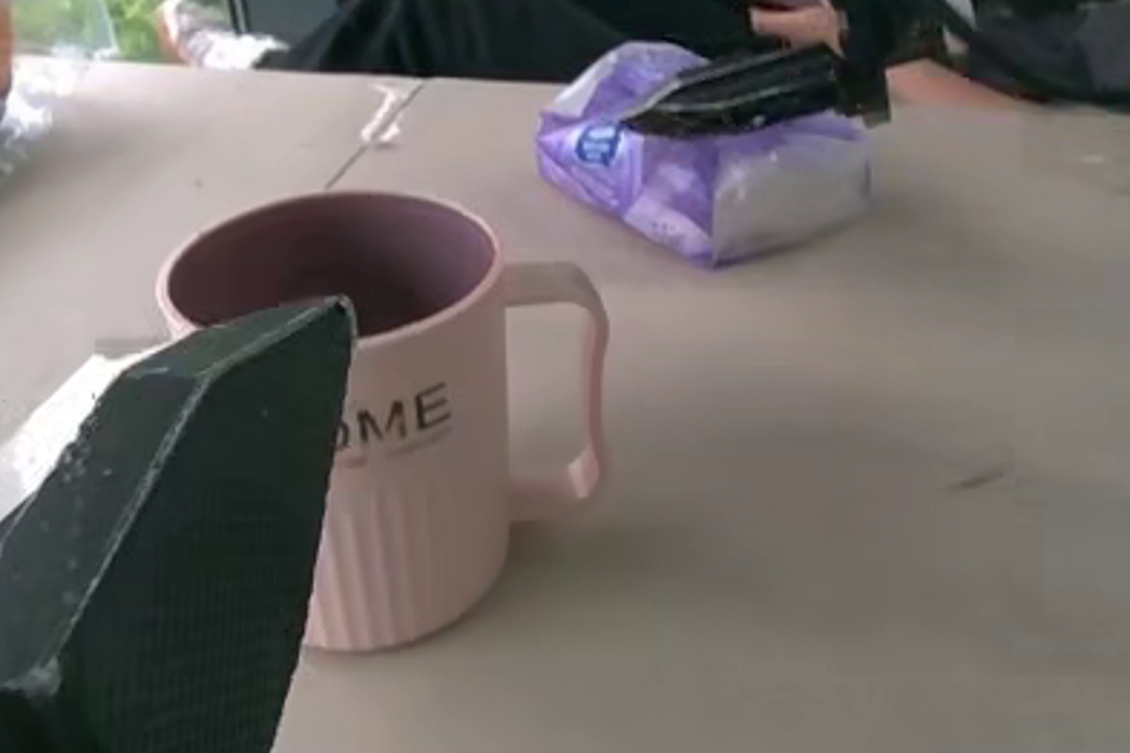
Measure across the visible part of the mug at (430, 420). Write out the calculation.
Physical size ≈ 11.4 cm
Opposite edges: (332, 194), (497, 573)
Size in pixels = √((497 - 332)² + (573 - 194)²) = 413 px
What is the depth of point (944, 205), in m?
0.507
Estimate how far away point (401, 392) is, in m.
0.264
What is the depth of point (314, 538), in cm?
9.0
